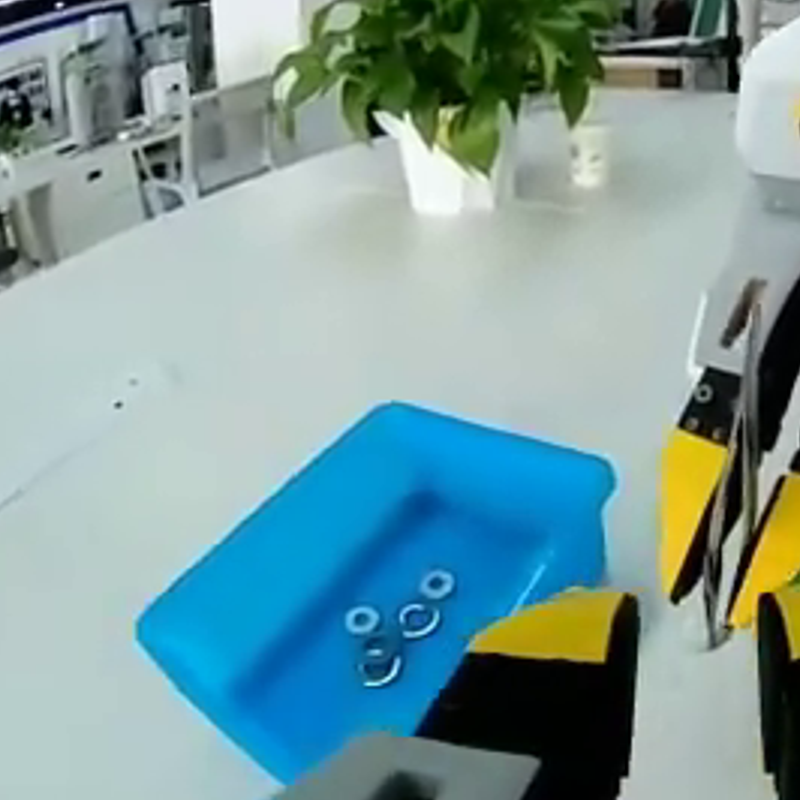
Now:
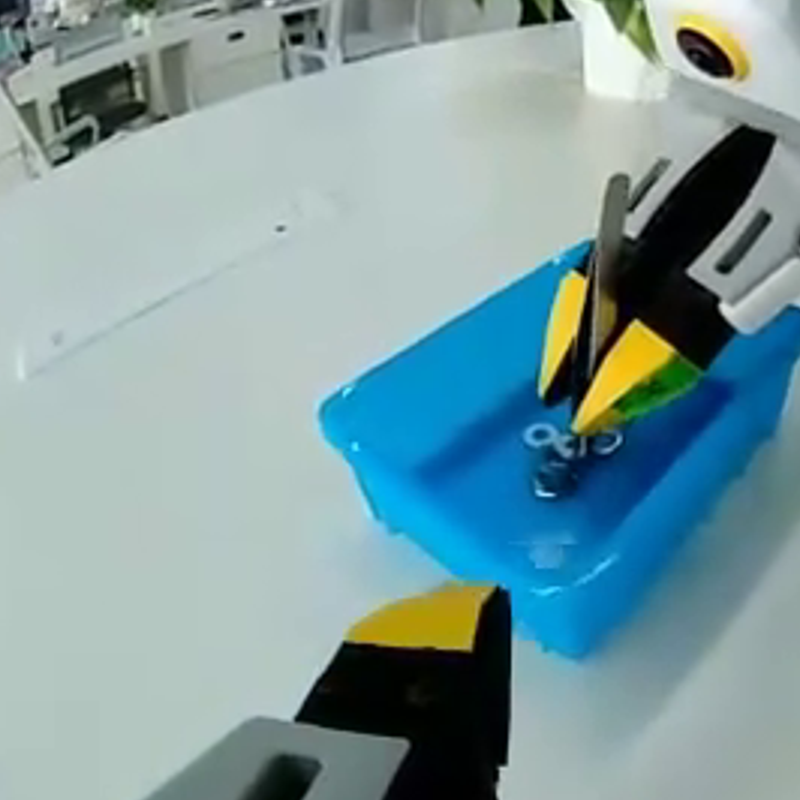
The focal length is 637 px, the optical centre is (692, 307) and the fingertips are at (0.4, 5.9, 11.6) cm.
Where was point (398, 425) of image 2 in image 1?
[219, 630]
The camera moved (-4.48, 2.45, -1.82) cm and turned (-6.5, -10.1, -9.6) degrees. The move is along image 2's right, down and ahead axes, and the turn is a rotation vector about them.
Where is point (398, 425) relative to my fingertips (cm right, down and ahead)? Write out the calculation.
Match in image 1: (219, 630)
Lens distortion: too large to triangulate
Estimated depth ≈ 22.5 cm
Right of the camera ≈ -11.4 cm
Down from the camera ≈ 4.6 cm
Offset = (right, down, depth) - fingertips = (-11.4, 4.6, 22.5) - (0.4, 5.9, 11.6) = (-11.8, -1.3, 10.9) cm
If I closed now, would that point be between the fingertips? no
